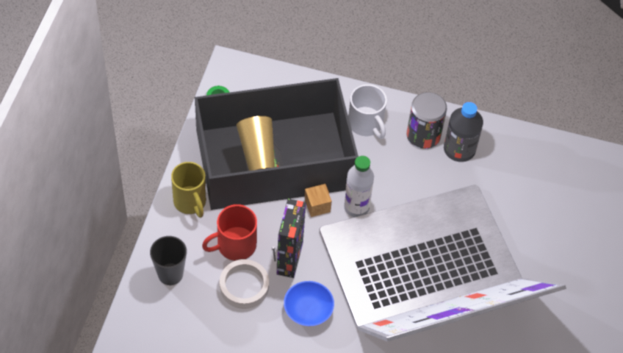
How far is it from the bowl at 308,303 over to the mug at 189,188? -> 0.36 metres.
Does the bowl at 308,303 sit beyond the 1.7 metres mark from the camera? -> Yes.
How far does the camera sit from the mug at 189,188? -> 2.72 metres.
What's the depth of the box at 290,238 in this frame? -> 2.50 metres.
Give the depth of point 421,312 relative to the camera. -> 2.53 metres.
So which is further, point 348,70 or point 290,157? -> Point 348,70.
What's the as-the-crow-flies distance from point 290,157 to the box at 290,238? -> 0.32 metres.
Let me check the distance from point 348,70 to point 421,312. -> 1.63 metres.
